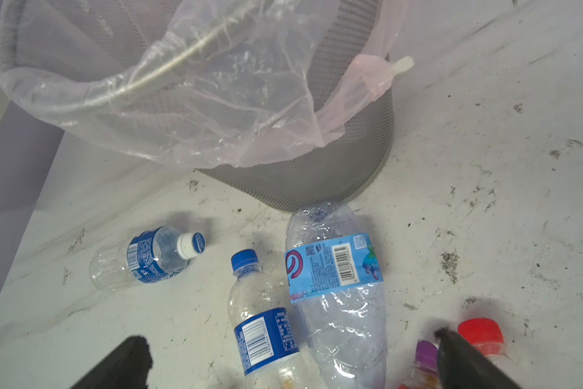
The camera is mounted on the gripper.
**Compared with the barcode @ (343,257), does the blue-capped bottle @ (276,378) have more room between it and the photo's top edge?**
yes

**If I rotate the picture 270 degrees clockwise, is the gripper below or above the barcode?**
below

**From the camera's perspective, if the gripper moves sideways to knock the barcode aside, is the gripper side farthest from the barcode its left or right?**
left

